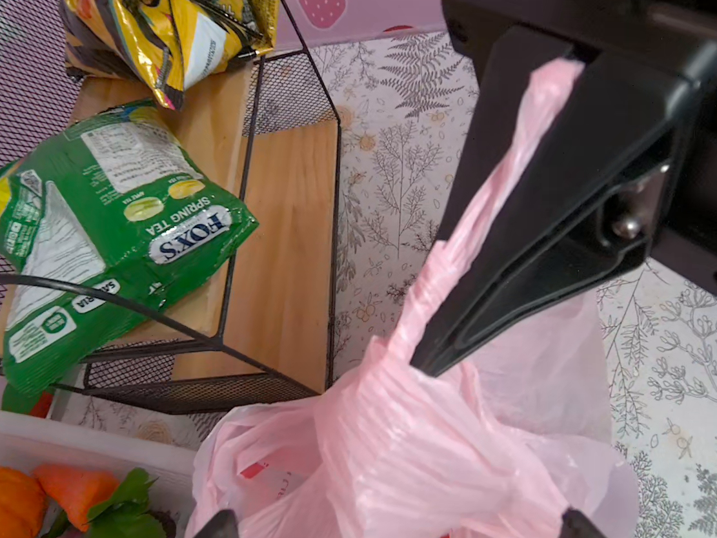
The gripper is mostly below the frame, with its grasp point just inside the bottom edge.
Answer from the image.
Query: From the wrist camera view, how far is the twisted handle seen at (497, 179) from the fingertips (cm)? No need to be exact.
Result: 8 centimetres.
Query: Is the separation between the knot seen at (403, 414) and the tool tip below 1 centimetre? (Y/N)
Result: N.
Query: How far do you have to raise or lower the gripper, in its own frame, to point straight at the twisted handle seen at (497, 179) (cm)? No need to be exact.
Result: 6 centimetres up.
